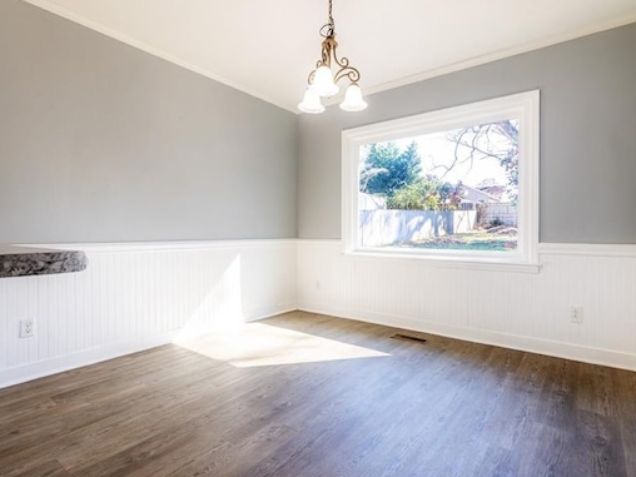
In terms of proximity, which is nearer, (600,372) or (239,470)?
(239,470)

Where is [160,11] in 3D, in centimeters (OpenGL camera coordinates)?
(-113, 164, -260)

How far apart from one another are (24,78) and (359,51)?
249 cm

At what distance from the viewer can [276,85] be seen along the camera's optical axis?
12.5 ft

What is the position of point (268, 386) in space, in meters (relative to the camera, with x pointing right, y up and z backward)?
(-0.32, -0.99, -2.35)

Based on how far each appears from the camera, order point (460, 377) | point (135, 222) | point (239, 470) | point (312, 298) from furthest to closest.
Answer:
point (312, 298), point (135, 222), point (460, 377), point (239, 470)

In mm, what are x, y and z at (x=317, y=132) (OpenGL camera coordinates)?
(3, 1316, -4333)

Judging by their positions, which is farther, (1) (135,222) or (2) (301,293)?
(2) (301,293)

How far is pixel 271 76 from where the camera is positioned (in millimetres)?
3609

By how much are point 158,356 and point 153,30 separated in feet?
8.58

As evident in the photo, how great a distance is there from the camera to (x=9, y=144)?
2.44 metres

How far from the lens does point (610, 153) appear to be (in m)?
2.50

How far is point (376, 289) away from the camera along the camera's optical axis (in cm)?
382

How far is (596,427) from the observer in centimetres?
175

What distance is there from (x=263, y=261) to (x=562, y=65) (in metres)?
3.40

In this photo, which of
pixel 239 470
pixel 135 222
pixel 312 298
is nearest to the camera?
pixel 239 470

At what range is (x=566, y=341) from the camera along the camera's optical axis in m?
2.69

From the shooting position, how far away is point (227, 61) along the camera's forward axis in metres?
3.32

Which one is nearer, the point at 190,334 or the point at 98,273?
the point at 98,273

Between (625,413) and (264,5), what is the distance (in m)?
3.39

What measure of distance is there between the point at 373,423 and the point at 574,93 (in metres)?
2.86

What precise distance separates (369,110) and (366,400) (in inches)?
117

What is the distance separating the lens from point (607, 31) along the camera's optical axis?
2512mm
